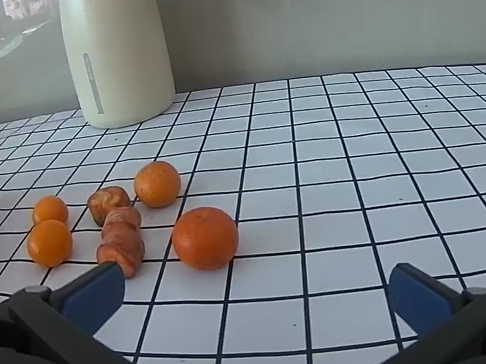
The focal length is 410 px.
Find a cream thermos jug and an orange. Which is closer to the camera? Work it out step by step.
Cream thermos jug: at (109, 20), depth ≈ 43.8 cm
Orange: at (205, 238), depth ≈ 24.4 cm
Depths: 24.4 < 43.8
Closer: orange
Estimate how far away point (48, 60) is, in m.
0.597
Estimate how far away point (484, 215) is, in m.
0.261
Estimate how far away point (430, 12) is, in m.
0.536
